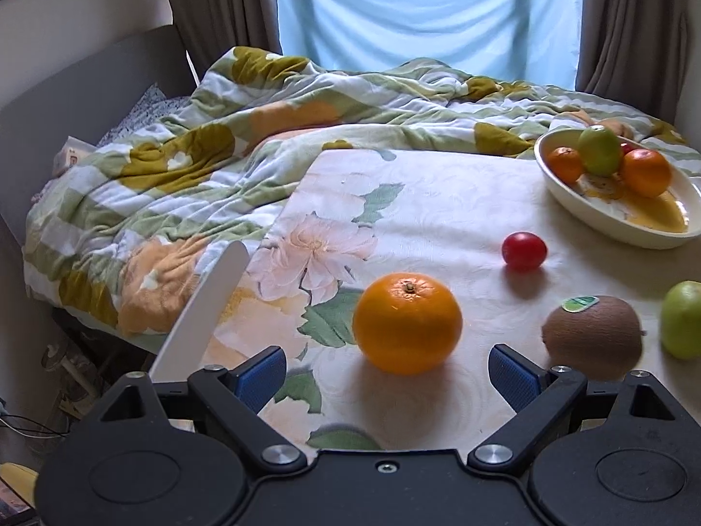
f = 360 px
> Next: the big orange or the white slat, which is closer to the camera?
The big orange is nearer.
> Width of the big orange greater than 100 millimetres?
No.
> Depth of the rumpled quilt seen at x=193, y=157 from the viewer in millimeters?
Roughly 781 millimetres from the viewpoint.
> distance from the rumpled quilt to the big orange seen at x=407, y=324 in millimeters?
Looks like 845 millimetres.
